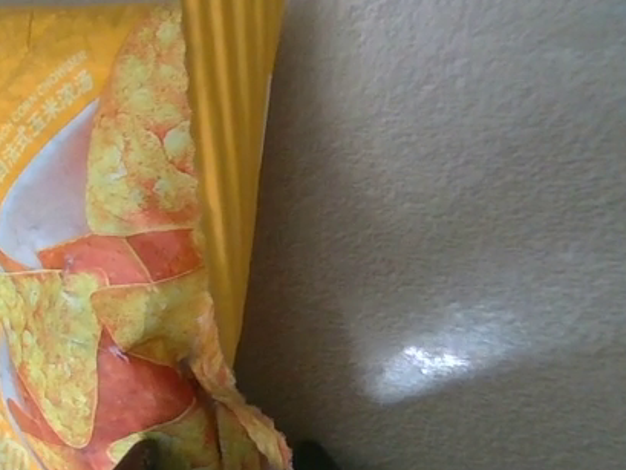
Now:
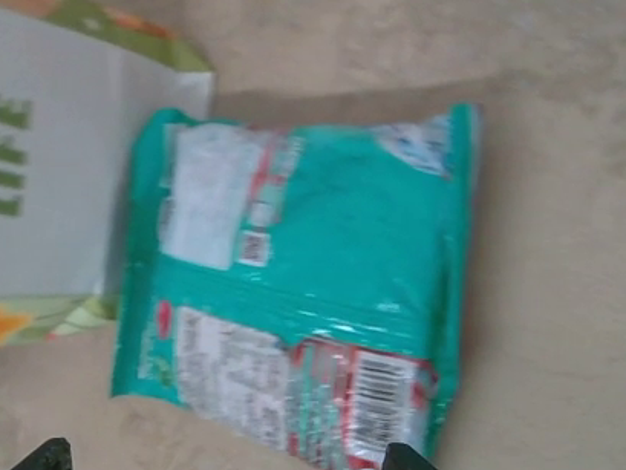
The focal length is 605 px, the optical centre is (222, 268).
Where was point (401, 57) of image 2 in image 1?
out of view
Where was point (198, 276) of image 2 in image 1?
out of view
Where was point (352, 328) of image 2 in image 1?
out of view
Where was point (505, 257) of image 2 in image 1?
out of view
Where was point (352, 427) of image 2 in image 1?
out of view
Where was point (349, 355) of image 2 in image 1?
out of view
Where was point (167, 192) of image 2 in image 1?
out of view
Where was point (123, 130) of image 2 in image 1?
out of view
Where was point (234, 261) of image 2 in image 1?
out of view
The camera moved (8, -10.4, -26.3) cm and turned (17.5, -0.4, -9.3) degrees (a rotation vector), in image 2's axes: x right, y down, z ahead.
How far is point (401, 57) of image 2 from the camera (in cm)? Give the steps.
In image 1: out of view, so can't triangulate
Estimated depth ≈ 21.9 cm
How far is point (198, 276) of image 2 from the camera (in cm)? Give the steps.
In image 1: out of view, so can't triangulate
Estimated depth ≈ 23.9 cm
